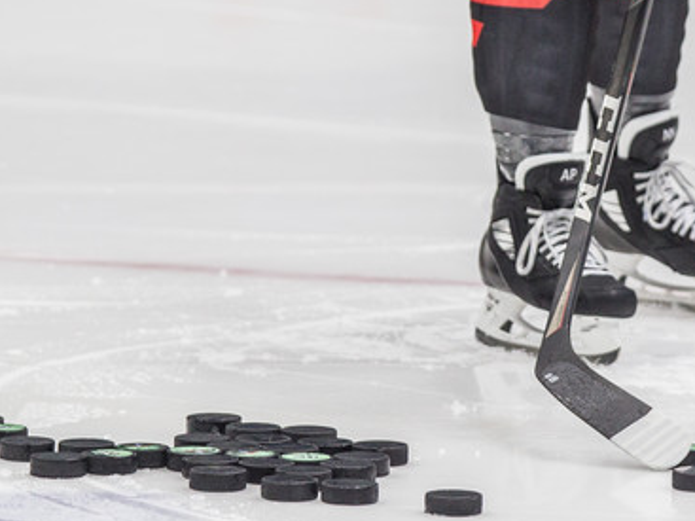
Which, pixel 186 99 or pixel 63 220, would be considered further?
pixel 186 99

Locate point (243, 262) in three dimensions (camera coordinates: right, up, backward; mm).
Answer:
(-161, -3, -7439)

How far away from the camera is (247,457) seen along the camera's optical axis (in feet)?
15.1

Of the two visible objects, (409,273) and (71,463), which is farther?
(409,273)

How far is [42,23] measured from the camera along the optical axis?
12.6 meters

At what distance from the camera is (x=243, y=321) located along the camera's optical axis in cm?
652

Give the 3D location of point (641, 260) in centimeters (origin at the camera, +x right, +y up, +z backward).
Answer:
(43, 0, -708)

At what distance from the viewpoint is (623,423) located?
15.9 ft

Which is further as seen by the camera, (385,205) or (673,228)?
(385,205)

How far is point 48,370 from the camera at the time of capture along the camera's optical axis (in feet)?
18.9

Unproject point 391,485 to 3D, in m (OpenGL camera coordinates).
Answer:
(0.04, -0.21, -4.58)

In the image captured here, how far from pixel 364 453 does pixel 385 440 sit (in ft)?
0.71

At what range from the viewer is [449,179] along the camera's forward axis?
29.1 ft

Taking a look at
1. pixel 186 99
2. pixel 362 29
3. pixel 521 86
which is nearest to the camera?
pixel 521 86

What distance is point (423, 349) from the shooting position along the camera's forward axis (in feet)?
20.2

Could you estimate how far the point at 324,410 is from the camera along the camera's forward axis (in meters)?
5.38

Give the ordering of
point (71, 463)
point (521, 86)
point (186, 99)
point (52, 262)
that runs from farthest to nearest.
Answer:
point (186, 99)
point (52, 262)
point (521, 86)
point (71, 463)

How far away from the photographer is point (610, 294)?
19.2 feet

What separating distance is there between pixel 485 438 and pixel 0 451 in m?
0.60

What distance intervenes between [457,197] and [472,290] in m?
1.46

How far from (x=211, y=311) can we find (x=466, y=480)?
6.60 ft

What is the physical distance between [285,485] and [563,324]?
0.84 metres

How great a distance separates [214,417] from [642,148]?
186cm
